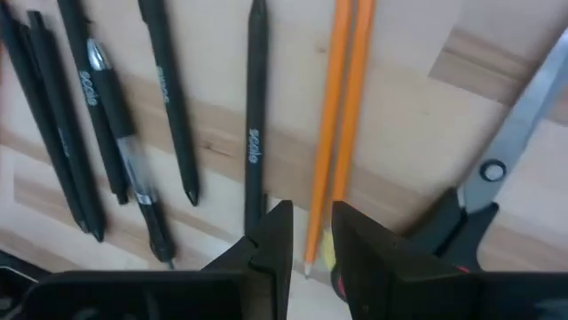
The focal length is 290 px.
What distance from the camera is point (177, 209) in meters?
0.19

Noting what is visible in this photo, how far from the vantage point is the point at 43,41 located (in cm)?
15.9

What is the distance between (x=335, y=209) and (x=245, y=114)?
8.2cm

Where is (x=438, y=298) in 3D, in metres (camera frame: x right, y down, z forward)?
(0.024, 0.021, 0.044)

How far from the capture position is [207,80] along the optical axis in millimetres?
155

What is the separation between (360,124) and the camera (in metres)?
0.15

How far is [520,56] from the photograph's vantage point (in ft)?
0.41

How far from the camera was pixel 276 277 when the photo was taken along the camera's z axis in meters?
0.06

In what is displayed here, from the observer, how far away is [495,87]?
5.13 inches

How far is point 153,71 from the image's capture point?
6.25 inches

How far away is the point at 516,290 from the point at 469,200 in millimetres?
126

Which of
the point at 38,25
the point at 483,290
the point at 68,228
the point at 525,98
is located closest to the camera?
the point at 483,290

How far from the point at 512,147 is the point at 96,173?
9.37 inches

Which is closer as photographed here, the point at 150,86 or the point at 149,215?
the point at 150,86

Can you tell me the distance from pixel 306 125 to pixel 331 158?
0.87 inches

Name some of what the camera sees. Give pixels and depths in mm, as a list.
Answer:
- red-handled scissors (497, 169): 136 mm

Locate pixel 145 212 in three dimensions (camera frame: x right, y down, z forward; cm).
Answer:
(-8.9, 3.2, 18.2)
